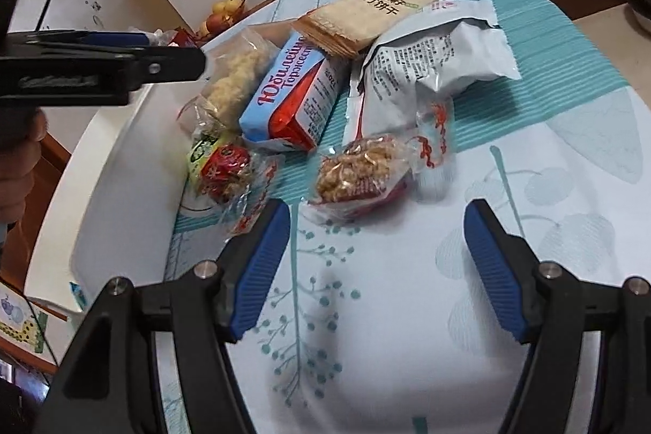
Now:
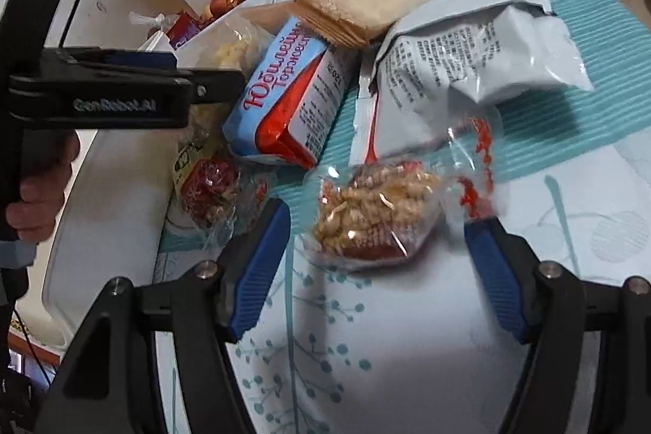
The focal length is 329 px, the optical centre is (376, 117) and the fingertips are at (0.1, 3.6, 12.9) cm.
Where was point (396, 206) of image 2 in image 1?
[377, 162]
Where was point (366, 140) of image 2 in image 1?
[356, 125]
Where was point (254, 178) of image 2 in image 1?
[265, 160]
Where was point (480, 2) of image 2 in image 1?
[440, 20]
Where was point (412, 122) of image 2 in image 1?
[390, 110]
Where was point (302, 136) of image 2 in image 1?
[305, 124]
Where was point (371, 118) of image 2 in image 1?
[359, 109]
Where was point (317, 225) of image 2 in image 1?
[319, 181]
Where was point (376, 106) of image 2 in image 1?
[363, 100]
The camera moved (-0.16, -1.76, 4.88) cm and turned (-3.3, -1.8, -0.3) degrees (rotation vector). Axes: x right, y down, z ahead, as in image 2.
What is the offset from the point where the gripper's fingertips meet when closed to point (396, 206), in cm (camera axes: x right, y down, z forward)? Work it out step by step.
In image 1: (377, 162)
Lens distortion: small
With the camera's turn undone = (377, 162) rotated by (3.3, 1.8, 0.3) degrees = (387, 143)
Disparity in y = 143 - 206 = -63 px
Pixels from centre = 143 - 117 = 26 px
Depth = (focal length * move down - pixels from centre * move ahead) / disparity = (329 * (-1.76) - 26 * 4.88) / (-63) = (-579.04 - 126.88) / (-63) = -705.92 / (-63) = 11.2 cm
Right of the camera = (x - centre x) * depth / focal length = (396 - 376) * 11.2 / 329 = 0.7 cm
Down from the camera = (y - centre y) * depth / focal length = (206 - 117) * 11.2 / 329 = 3.0 cm
From the fingertips = (right, down, depth) - fingertips = (0.7, 3.0, 11.2) - (0.1, 3.6, 12.9) = (0.6, -0.6, -1.7) cm
Is that point where the fingertips would close? yes
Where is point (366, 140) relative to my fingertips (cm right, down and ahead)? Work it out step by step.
In image 1: (356, 125)
Lens distortion: small
With the camera's turn undone = (356, 125) rotated by (3.3, 1.8, 0.3) degrees = (366, 106)
Disparity in y = 106 - 140 = -34 px
Pixels from centre = 106 - 117 = -11 px
Depth = (focal length * move down - pixels from centre * move ahead) / disparity = (329 * (-1.76) - (-11) * 4.88) / (-34) = (-579.04 - (-53.68)) / (-34) = -525.36 / (-34) = 15.5 cm
Right of the camera = (x - centre x) * depth / focal length = (366 - 376) * 15.5 / 329 = -0.5 cm
Down from the camera = (y - centre y) * depth / focal length = (140 - 117) * 15.5 / 329 = 1.1 cm
From the fingertips = (right, down, depth) - fingertips = (-0.5, 1.1, 15.5) - (0.1, 3.6, 12.9) = (-0.6, -2.5, 2.6) cm
Is that point where the fingertips would close? no
